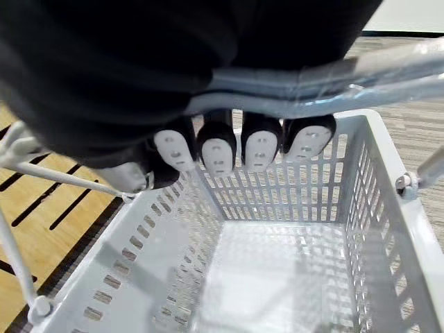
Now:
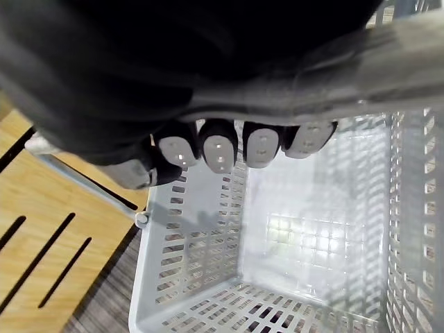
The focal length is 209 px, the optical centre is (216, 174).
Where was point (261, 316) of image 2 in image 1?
out of view
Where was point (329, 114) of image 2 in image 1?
on the gripper
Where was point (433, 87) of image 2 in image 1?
on the gripper
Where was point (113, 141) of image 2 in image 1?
on the gripper
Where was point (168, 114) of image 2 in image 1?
on the gripper
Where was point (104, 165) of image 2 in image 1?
on the gripper
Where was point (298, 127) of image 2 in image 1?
on the gripper
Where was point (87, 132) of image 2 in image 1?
on the gripper
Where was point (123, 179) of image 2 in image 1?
on the gripper
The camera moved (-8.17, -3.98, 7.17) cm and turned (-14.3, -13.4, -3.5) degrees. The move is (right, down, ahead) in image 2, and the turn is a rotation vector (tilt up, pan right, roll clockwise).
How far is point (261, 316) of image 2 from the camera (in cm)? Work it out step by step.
Match in image 1: out of view, so can't triangulate
Depth ≈ 25.2 cm
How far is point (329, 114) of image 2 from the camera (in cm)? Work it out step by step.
Match in image 1: it moves with the camera, so can't triangulate
Depth ≈ 5.4 cm
